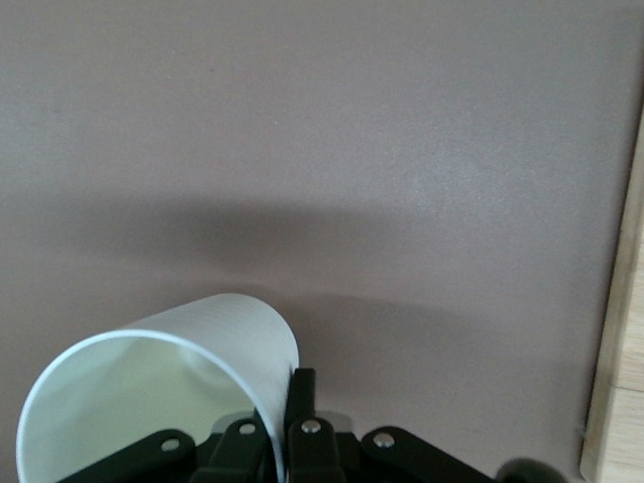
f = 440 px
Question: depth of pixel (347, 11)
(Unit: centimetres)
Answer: Approx. 21.2 centimetres.

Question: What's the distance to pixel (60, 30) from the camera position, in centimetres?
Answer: Approx. 22.2 centimetres.

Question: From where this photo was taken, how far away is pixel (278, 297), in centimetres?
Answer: Approx. 22.7 centimetres.

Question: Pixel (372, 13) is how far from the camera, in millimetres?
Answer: Approx. 211 millimetres.

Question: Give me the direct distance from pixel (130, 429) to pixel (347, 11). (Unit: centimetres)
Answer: Approx. 20.5 centimetres.

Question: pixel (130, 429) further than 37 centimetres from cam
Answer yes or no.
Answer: No.

